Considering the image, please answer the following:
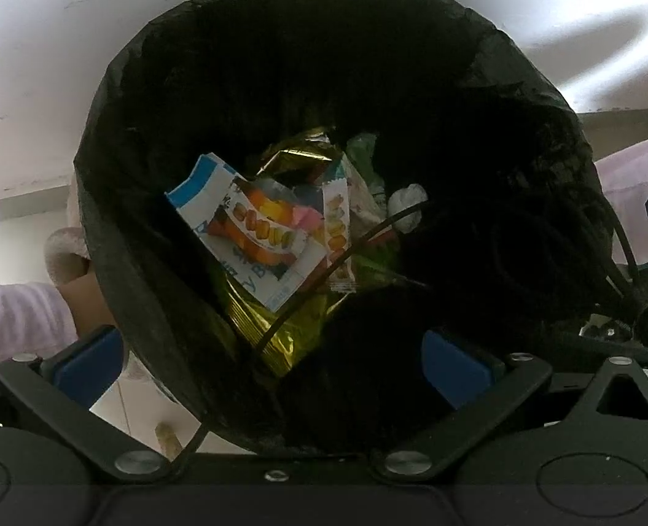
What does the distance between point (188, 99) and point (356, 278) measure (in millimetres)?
174

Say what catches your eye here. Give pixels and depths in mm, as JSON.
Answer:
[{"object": "blue-and-white snack wrapper", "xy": [206, 197], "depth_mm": 317}, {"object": "black liner", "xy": [132, 176], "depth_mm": 245}, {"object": "white paper wad", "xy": [405, 201], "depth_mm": 377}]

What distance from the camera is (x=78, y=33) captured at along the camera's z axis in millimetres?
236

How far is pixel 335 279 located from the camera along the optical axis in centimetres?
33.1

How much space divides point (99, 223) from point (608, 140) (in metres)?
0.813

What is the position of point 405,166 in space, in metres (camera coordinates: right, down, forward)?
(0.068, -0.078, 0.371)

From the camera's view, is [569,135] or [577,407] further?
[569,135]

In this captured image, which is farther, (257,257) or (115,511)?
(257,257)

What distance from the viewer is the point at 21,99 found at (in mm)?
282

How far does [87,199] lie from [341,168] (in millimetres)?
193

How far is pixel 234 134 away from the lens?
320 mm

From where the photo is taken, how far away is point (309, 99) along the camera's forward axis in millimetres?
317

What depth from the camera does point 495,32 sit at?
0.813ft

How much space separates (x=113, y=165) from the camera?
8.55 inches

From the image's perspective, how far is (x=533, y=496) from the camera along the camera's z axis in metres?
0.053

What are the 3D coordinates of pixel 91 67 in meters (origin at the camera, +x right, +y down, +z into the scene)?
(-0.162, -0.136, 0.276)

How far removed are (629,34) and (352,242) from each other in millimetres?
423

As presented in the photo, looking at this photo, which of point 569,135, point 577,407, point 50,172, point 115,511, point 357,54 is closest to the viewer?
point 115,511
